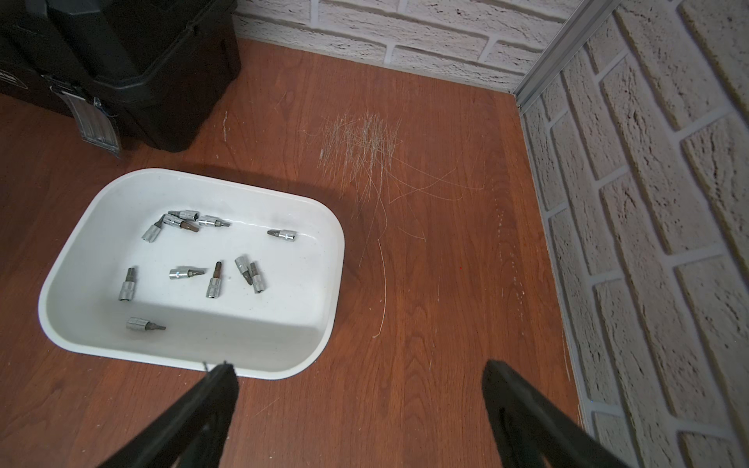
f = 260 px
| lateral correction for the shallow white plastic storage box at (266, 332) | left |
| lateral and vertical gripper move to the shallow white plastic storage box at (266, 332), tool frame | left: 106 millimetres, down: 134 millimetres |
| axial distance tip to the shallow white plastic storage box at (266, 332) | 147 millimetres |
